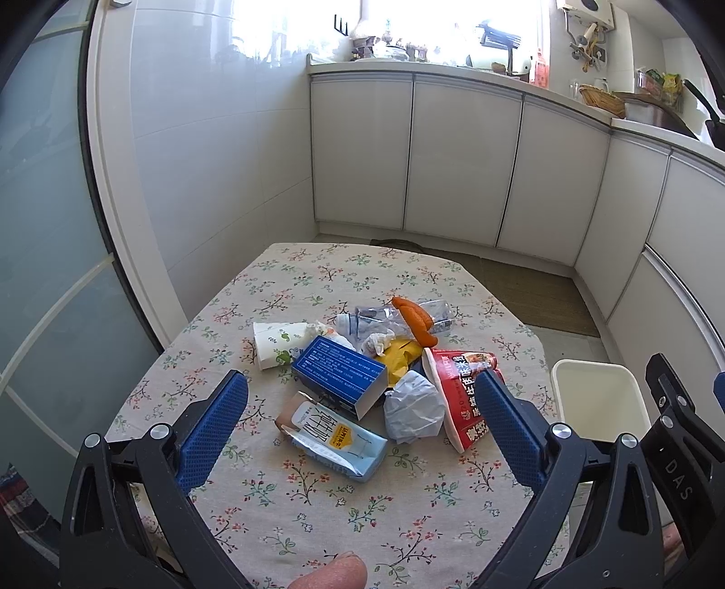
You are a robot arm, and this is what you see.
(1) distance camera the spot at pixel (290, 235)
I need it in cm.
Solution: I'd say 103.4cm.
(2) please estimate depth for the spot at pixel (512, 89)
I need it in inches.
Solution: I'd estimate 26.2in.
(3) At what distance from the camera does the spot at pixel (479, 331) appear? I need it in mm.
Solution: The spot at pixel (479, 331) sits about 432mm away.
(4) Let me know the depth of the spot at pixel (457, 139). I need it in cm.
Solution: About 84.7cm from the camera.
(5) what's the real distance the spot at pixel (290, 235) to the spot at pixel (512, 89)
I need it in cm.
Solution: About 100.3cm.
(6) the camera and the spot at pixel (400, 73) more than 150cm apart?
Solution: no
